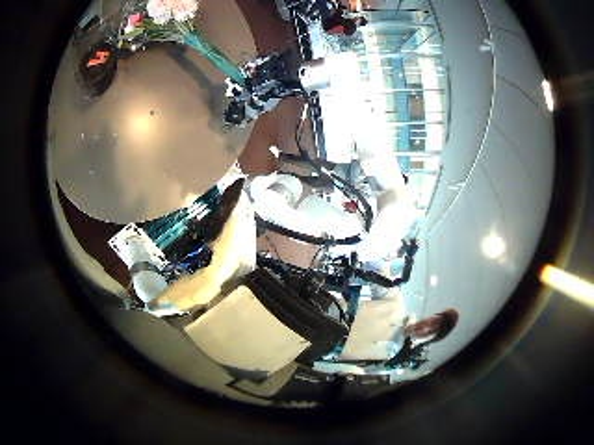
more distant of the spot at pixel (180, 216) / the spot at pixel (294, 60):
The spot at pixel (180, 216)
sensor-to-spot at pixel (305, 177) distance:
1.72 metres
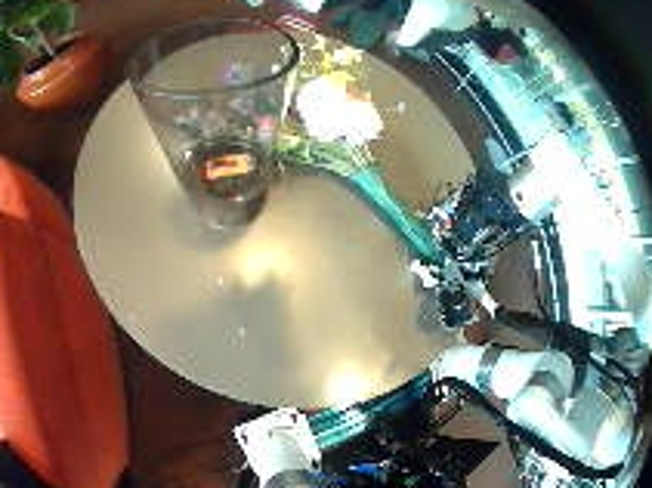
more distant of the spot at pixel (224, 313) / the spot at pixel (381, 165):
The spot at pixel (381, 165)
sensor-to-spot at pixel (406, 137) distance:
0.54 metres
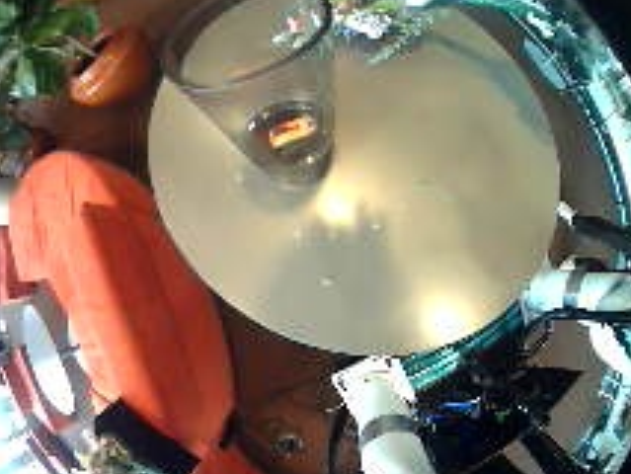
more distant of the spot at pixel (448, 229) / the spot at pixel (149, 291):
The spot at pixel (149, 291)
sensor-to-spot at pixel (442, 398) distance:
0.39 metres
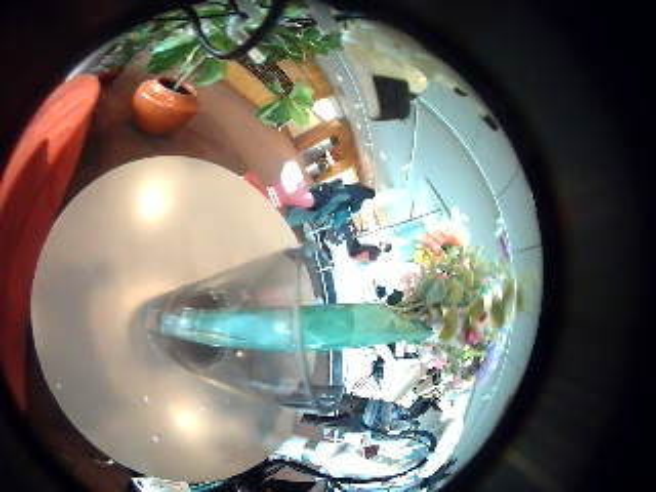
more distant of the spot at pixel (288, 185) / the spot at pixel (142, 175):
The spot at pixel (288, 185)
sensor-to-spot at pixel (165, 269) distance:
0.24 metres
